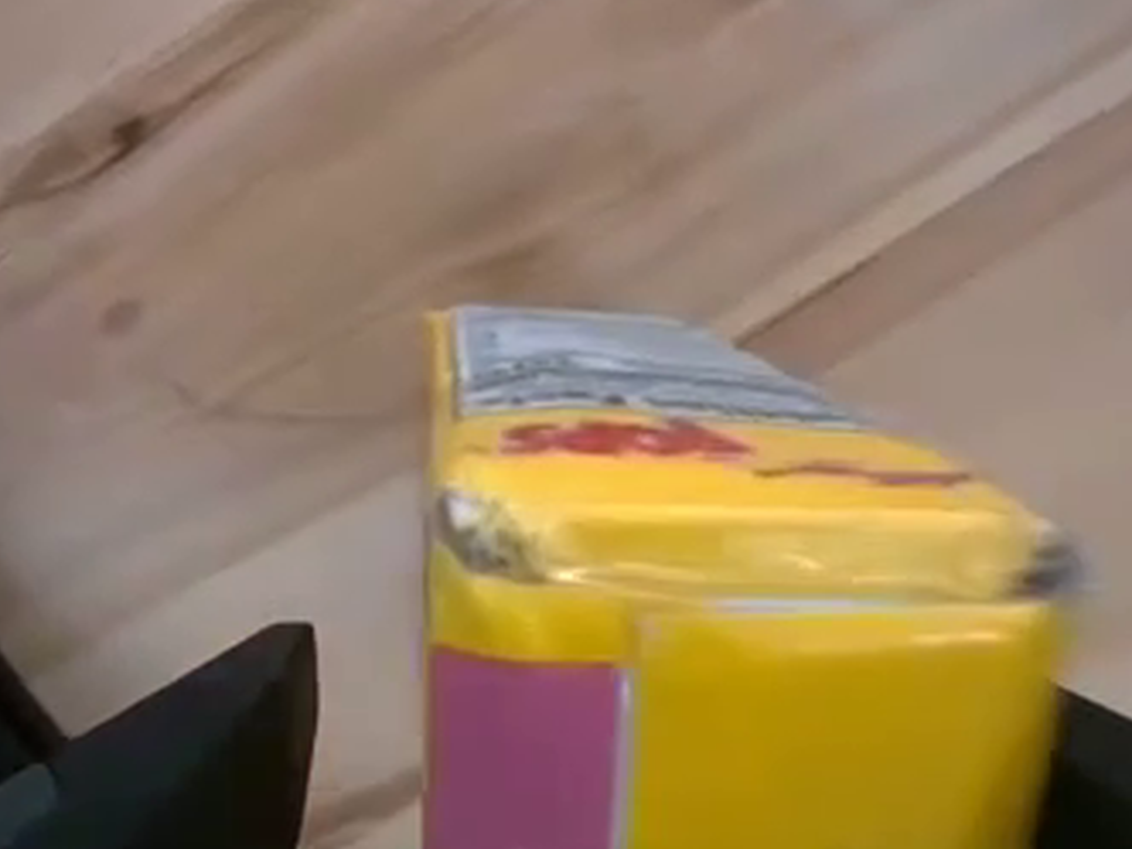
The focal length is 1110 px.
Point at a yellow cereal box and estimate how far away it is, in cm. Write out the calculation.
Location: (727, 731)
Endpoints: (429, 698), (1056, 708)
Size in pixels = √((1056 - 429)² + (708 - 698)²) = 627 px
Physical size ≈ 3.9 cm
Distance from the camera = focal length · physical size / size in pixels = 1110 · 3.9 / 627 = 6.9 cm
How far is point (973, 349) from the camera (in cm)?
18.0
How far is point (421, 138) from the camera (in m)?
0.167
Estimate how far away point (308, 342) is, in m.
0.174
